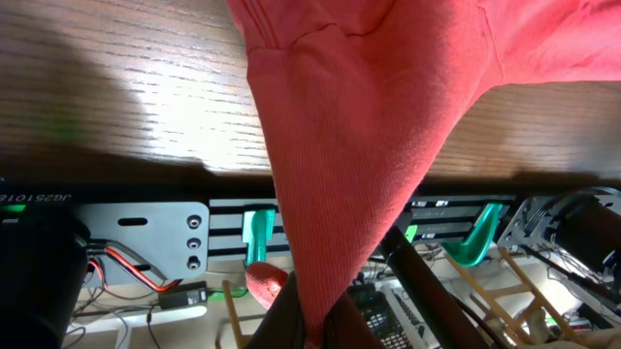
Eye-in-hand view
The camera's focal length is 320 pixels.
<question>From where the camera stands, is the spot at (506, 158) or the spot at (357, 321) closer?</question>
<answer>The spot at (357, 321), it seems.</answer>
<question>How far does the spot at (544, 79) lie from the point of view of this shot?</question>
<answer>Approximately 265 millimeters.</answer>
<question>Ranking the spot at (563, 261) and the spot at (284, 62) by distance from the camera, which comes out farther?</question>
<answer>The spot at (563, 261) is deeper.</answer>
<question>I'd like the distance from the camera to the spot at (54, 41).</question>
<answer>That's 156 millimeters.</answer>
